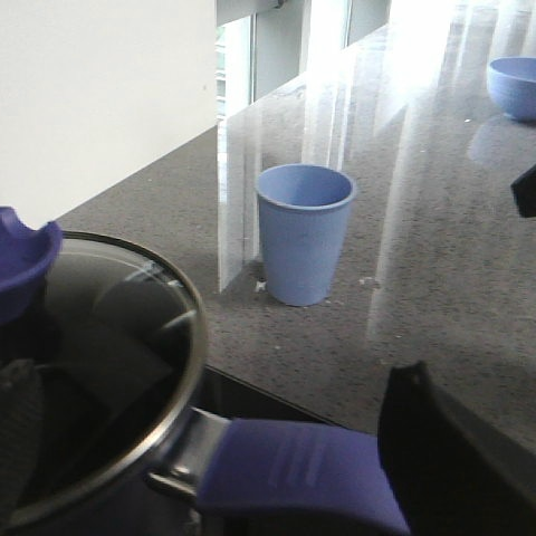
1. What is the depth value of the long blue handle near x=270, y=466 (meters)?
0.19m.
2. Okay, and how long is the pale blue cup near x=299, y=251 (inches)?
5in.
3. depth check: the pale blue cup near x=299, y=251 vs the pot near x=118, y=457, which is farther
The pale blue cup.
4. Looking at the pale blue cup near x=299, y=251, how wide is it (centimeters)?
7cm.
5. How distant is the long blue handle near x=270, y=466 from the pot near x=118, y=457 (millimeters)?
52mm.
